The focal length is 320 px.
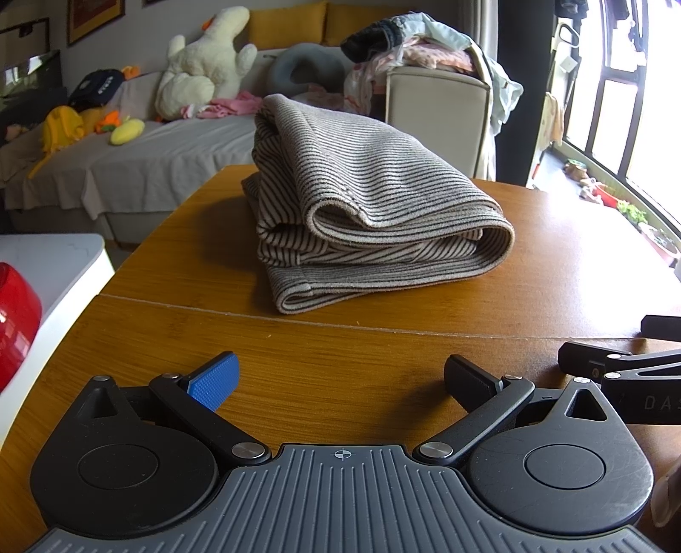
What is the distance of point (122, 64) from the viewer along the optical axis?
127.1 cm

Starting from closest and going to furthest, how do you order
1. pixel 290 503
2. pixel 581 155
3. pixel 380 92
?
pixel 290 503 → pixel 380 92 → pixel 581 155

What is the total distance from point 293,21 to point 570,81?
129.18 inches

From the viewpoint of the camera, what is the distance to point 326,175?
15.8 cm

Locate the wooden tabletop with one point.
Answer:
[553, 263]

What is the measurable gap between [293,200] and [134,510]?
0.168m

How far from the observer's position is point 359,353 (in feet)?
0.536

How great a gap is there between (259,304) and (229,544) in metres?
0.161

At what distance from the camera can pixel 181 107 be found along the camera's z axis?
1.097 m

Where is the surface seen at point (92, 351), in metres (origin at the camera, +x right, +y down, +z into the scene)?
(-0.157, 0.044, 0.151)

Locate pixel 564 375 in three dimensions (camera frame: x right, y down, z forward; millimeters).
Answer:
(127, 54, 145)

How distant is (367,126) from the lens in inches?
9.59

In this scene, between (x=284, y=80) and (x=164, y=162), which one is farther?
(x=284, y=80)

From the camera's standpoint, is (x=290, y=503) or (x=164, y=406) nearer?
(x=290, y=503)

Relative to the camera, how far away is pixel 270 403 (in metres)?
0.139

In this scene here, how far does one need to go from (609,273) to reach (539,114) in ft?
3.723

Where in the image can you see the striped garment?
(366, 200)

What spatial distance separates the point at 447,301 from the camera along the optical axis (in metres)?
0.195

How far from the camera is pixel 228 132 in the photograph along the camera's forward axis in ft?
2.775
